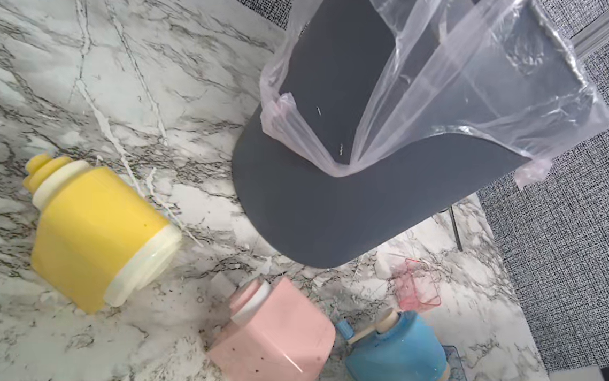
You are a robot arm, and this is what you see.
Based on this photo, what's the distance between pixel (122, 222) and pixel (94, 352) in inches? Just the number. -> 3.6
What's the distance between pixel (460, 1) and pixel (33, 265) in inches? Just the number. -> 11.2
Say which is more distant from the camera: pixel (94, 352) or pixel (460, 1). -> pixel (94, 352)
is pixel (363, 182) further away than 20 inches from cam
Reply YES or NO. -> NO
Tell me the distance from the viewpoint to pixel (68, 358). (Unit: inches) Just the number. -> 8.9
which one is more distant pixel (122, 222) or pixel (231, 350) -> pixel (231, 350)
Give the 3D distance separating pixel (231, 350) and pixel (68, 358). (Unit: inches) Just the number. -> 3.8
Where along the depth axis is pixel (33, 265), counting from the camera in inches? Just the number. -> 9.3
